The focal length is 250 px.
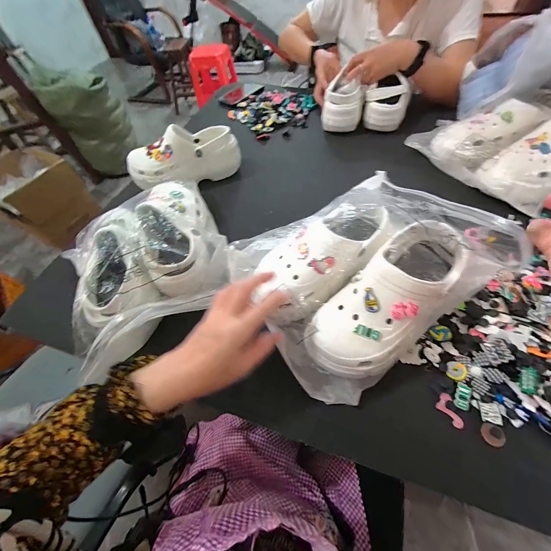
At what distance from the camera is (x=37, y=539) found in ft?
0.686

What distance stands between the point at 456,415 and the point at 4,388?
1.063 meters

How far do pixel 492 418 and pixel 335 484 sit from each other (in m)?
0.315

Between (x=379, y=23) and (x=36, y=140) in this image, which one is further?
(x=36, y=140)

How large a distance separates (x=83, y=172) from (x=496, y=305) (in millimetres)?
2601

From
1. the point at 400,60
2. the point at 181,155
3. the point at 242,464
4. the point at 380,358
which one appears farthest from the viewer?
the point at 400,60

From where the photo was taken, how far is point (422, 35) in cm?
72.7

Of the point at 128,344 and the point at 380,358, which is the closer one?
the point at 380,358

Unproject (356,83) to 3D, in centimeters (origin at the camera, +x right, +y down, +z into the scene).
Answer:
(21.1, -50.5, 65.4)

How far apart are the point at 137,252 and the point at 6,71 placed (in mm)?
2436

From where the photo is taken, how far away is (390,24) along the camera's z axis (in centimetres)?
75.4

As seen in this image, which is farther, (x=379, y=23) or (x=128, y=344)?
(x=379, y=23)

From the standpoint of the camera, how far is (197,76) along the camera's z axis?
2224 mm

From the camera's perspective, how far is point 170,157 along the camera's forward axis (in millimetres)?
522

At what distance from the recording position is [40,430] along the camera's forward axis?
0.825ft

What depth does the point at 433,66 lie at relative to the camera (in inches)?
25.70

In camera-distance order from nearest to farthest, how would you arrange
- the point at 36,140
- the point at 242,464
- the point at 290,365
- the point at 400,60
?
1. the point at 290,365
2. the point at 242,464
3. the point at 400,60
4. the point at 36,140

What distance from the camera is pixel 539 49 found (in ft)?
1.536

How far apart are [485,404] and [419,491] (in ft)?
2.926

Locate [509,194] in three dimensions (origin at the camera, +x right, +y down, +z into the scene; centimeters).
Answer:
(44.2, -15.2, 47.0)

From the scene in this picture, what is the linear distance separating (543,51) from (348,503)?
0.910 m

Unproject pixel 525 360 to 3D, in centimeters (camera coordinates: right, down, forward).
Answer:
(33.0, 11.3, 32.9)

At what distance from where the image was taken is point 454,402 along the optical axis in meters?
0.314
